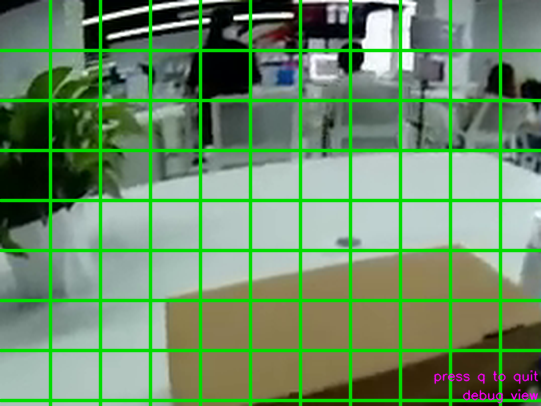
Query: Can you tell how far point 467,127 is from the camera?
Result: 2.83 meters
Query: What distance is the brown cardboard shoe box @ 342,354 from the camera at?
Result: 0.27 meters
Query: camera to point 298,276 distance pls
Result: 0.38 meters
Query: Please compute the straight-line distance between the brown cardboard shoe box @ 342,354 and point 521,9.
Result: 6.32 meters
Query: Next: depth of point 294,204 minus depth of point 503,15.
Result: -4.29 meters
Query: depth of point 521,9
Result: 4.83 meters
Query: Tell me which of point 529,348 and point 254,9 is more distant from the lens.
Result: Point 254,9
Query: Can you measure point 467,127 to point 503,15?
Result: 3.70 meters
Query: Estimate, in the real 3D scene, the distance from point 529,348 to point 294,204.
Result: 0.59 meters
